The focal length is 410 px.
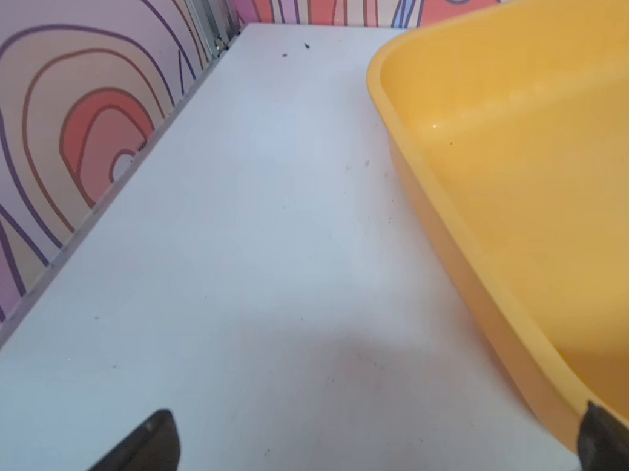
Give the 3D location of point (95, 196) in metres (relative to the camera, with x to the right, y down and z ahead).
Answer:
(-0.175, -0.032, 0.362)

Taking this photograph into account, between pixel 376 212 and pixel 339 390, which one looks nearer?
pixel 339 390

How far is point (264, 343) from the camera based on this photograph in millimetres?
222

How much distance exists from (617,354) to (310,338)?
5.91 inches

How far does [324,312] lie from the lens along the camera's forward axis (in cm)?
22.5

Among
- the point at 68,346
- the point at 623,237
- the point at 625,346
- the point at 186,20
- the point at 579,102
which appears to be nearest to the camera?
the point at 625,346

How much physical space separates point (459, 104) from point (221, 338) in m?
0.210

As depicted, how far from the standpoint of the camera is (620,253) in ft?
0.669

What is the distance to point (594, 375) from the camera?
176 millimetres

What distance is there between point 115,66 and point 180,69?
81mm

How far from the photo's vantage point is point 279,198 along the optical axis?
0.923ft

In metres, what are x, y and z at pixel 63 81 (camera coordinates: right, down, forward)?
(-0.183, -0.109, 0.325)

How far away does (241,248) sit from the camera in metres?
0.262

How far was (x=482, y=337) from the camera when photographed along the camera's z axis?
19.8 centimetres

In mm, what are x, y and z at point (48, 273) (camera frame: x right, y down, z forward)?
(-180, 23, 313)

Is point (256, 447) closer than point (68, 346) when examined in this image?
Yes

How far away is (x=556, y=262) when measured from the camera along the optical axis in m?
0.209

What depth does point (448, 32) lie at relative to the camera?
0.789 feet

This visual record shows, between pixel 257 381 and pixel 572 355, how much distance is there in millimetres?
153

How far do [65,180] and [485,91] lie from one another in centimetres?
32.1

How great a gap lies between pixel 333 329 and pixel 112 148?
0.870 ft

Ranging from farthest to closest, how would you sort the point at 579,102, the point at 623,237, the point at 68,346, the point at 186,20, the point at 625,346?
the point at 186,20 > the point at 579,102 > the point at 68,346 > the point at 623,237 > the point at 625,346

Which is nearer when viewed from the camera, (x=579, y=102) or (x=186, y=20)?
(x=579, y=102)
